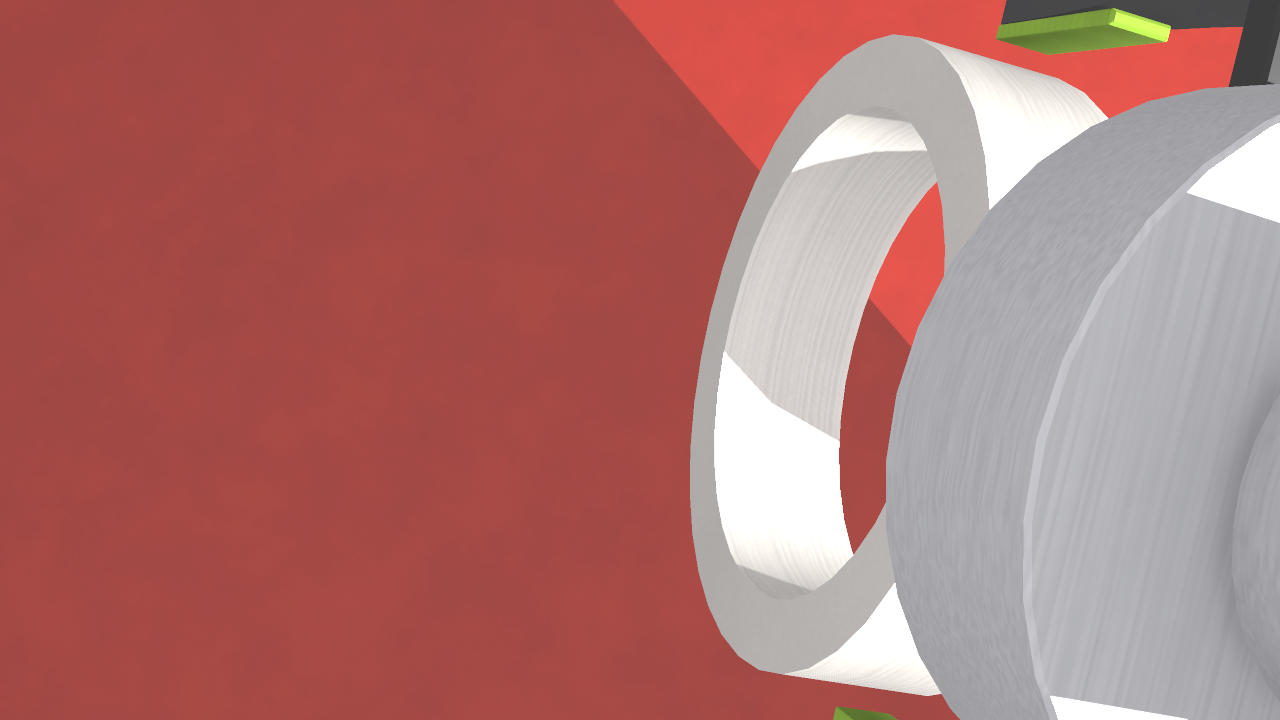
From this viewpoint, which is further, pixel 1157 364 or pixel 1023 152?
pixel 1023 152

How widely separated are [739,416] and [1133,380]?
14.9 centimetres

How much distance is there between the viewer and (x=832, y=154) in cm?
26.6

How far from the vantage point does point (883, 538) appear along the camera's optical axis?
8.42 inches

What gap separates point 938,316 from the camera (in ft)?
0.512

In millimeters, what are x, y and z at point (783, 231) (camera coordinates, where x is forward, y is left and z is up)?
(278, -25, 22)

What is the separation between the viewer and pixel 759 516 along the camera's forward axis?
0.894ft

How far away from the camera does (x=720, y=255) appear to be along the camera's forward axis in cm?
116.0

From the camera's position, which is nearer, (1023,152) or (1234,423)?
(1234,423)

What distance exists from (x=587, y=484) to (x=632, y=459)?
0.036 m

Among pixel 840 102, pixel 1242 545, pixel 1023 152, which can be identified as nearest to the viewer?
pixel 1242 545

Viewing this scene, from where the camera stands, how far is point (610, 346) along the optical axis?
114.8 cm

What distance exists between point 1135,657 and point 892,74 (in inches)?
4.79

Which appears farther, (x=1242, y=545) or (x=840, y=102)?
(x=840, y=102)

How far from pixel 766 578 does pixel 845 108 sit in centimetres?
7.5

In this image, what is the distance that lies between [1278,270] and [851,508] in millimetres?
999

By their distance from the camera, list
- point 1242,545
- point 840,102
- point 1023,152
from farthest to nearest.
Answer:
point 840,102
point 1023,152
point 1242,545

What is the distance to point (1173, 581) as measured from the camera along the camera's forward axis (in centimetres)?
13.9

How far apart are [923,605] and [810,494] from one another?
0.124 metres

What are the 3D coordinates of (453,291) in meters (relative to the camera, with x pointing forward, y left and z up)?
(1.155, 0.133, 0.049)

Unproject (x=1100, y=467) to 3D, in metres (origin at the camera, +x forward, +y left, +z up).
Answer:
(0.135, -0.039, -0.009)

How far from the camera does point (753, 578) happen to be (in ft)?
0.837

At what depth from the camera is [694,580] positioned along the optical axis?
1.117 m
